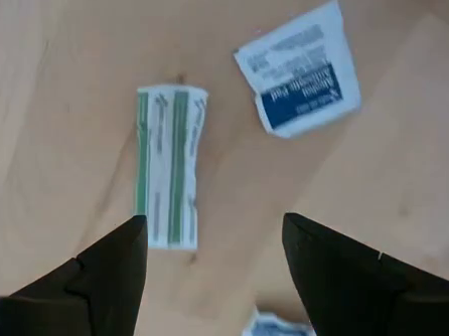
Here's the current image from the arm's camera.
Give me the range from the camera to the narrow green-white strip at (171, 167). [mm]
It's about 164 mm away.
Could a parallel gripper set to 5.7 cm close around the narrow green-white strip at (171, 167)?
yes
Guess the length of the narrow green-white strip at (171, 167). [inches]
It comes to about 3.5 in.
